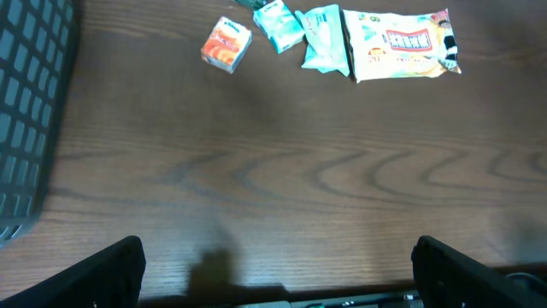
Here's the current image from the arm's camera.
[request] How far the fingers are from the orange box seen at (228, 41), in millimeters? No need to be exact.
[reply] 386
